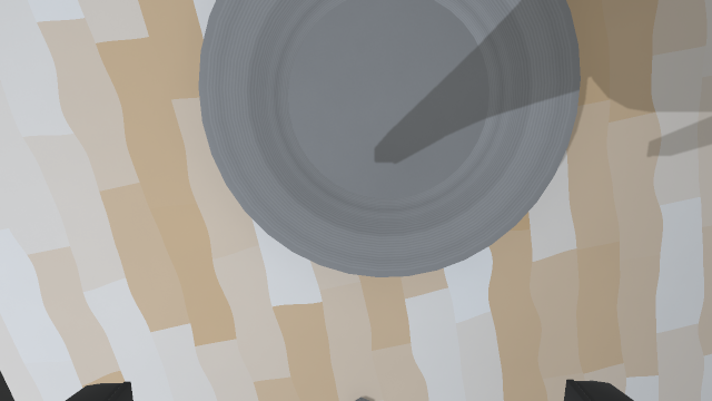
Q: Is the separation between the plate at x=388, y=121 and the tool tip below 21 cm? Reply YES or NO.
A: YES.
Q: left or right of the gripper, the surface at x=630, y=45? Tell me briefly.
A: The surface at x=630, y=45 lies to the gripper's right.
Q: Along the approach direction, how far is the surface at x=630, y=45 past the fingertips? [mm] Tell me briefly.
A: The along-axis distance from the fingertips to the surface at x=630, y=45 works out to 123 mm.
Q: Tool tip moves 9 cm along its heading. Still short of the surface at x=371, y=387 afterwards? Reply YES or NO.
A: YES.
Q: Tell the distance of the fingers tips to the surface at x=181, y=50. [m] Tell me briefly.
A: Distance from the claw tips to the surface at x=181, y=50 is estimated at 0.164 m.
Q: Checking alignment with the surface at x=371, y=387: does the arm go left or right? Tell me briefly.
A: Relative to the end effector, the surface at x=371, y=387 falls on the right.
